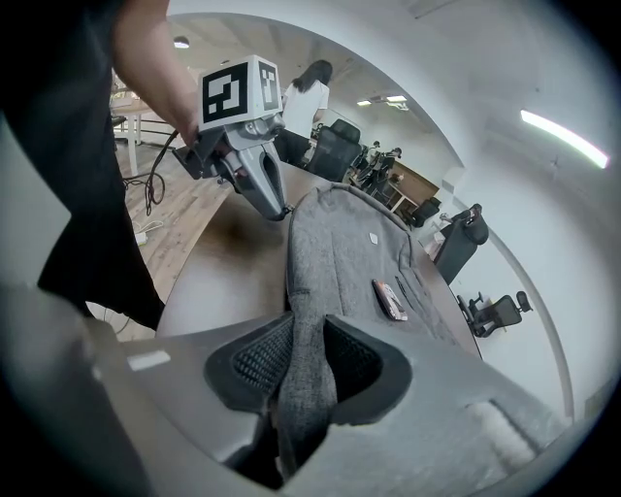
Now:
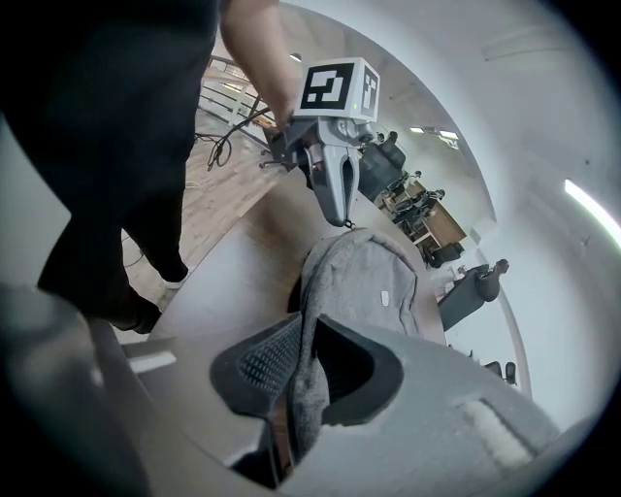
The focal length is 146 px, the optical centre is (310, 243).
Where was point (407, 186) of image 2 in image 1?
[369, 159]
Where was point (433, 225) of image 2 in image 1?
[404, 188]
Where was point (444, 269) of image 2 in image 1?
[428, 225]
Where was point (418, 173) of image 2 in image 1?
[377, 143]
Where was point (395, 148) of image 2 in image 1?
[348, 125]
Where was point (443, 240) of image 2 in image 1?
[419, 199]
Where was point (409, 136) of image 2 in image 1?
[359, 110]
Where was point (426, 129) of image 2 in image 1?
[373, 99]
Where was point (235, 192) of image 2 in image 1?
[200, 217]
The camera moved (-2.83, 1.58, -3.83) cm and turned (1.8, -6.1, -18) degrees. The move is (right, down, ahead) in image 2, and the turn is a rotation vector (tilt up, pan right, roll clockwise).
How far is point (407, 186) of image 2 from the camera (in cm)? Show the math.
Match in image 1: (369, 159)
Lens distortion: too large to triangulate
Depth by eye: about 424.9 cm
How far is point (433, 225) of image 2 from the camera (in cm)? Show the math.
Match in image 1: (404, 188)
Lens distortion: too large to triangulate
Depth by eye: about 323.1 cm
